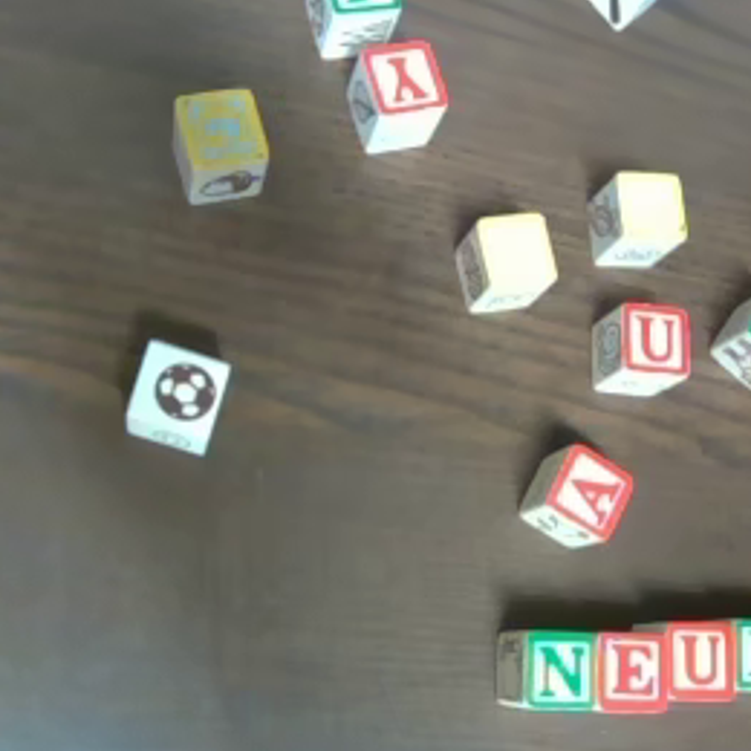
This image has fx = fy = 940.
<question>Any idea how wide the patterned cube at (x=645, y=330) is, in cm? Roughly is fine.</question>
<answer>about 4 centimetres</answer>
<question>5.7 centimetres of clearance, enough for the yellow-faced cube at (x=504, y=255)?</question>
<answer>yes</answer>
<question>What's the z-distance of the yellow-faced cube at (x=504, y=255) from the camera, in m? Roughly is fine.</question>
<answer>about 0.37 metres</answer>
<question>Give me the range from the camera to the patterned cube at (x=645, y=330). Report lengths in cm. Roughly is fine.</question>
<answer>about 39 centimetres</answer>
